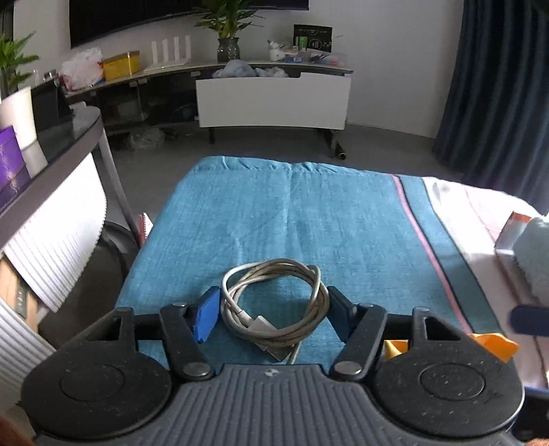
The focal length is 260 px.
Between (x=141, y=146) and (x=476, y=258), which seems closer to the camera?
(x=476, y=258)

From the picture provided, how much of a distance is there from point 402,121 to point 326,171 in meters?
1.245

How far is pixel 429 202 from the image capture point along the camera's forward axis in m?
0.226

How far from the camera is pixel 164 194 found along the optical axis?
0.799 metres

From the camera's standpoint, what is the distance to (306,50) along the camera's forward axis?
0.818 m

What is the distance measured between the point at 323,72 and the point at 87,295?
37.65 inches

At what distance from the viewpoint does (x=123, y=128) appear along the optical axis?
0.843 meters

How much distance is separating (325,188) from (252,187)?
0.066m

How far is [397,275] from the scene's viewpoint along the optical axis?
0.166 meters

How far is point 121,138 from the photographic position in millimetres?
971

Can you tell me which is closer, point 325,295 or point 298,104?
point 325,295

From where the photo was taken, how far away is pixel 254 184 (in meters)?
0.227

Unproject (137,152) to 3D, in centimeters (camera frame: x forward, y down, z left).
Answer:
(103.7, -38.4, 68.8)

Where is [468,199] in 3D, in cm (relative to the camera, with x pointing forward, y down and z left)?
(22.9, -3.8, -20.9)

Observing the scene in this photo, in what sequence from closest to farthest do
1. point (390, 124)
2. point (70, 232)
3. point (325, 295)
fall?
point (325, 295) < point (70, 232) < point (390, 124)

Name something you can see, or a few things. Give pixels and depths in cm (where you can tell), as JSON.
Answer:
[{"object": "blue cloth", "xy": [308, 213], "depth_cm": 20.7}, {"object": "coiled white cable", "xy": [274, 302]}]

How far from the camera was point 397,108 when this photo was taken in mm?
1132

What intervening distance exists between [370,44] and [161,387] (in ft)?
4.338
